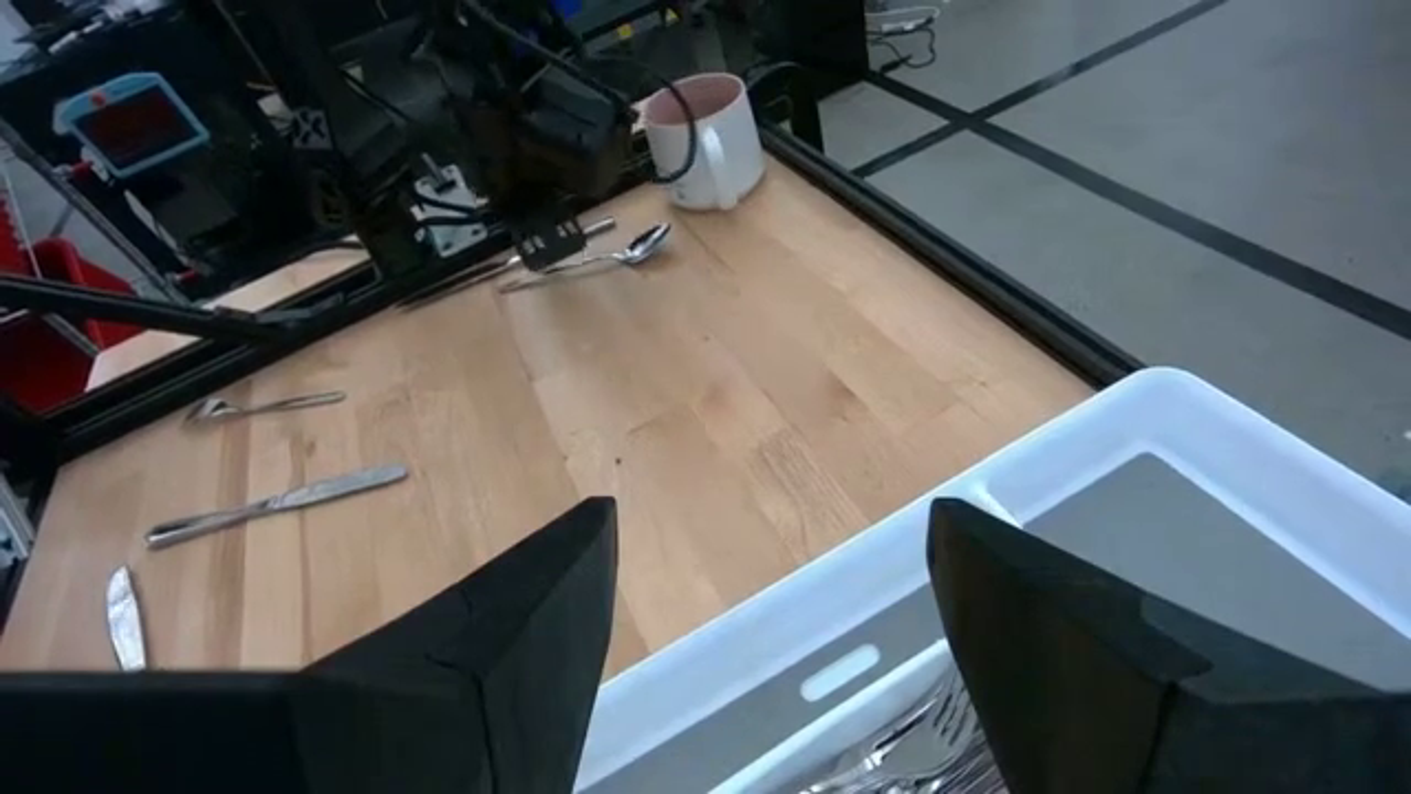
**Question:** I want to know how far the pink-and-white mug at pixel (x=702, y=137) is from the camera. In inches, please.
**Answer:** 23.5 in

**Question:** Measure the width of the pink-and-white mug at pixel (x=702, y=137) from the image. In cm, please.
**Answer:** 9.8 cm

